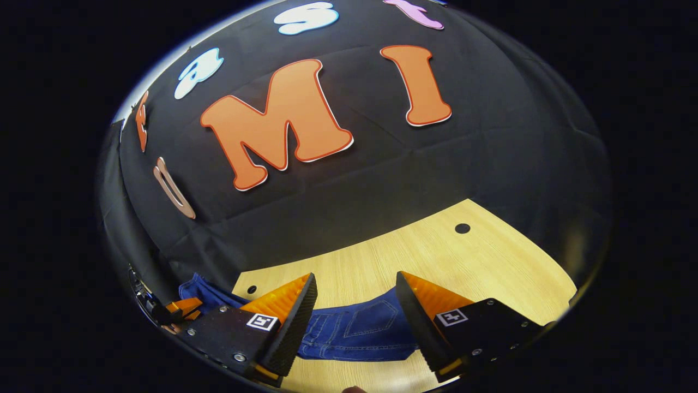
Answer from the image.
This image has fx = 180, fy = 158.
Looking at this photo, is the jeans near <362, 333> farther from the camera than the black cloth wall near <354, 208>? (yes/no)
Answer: No.
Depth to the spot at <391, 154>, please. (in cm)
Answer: About 46.1cm.
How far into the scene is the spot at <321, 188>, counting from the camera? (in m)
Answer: About 0.484m.
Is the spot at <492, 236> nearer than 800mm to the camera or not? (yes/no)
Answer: Yes.
